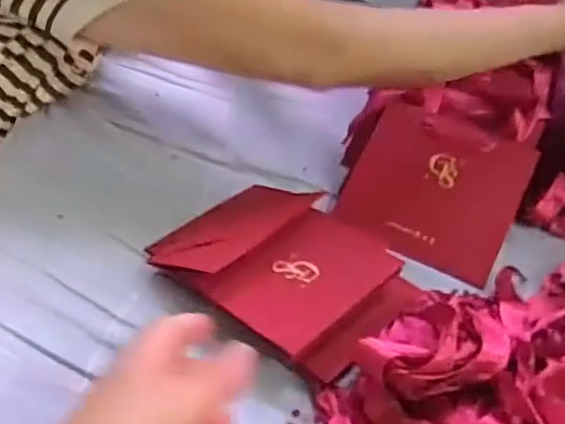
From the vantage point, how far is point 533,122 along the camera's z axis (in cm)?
62.4

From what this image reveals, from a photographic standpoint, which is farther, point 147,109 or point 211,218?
point 147,109

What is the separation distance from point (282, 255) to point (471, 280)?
0.17 m

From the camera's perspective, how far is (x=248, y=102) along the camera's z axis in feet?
2.31

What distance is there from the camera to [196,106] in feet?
2.27

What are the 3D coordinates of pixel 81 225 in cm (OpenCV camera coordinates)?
(-15.9, 1.1, 51.3)

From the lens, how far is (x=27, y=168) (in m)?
0.55

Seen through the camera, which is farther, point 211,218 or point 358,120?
point 358,120

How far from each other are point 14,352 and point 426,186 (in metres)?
0.37

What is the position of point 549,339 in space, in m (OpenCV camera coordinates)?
(0.198, 0.096, 0.518)

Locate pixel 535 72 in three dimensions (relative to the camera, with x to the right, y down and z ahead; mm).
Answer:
(241, -134, 673)

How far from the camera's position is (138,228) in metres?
0.53

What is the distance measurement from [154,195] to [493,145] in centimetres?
30.1

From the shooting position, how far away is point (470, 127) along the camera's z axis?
0.62 metres

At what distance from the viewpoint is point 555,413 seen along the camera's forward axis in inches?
15.28

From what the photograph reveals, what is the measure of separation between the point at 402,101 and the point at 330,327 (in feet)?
0.87

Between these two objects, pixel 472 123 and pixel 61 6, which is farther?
pixel 472 123

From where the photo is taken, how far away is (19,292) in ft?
1.48

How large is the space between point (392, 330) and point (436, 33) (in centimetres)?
23.1

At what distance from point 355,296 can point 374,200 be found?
0.15 m

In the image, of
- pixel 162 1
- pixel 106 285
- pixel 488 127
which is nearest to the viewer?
pixel 106 285

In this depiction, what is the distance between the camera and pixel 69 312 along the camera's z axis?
0.45 m

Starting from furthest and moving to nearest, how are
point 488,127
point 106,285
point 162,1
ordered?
point 488,127 → point 162,1 → point 106,285
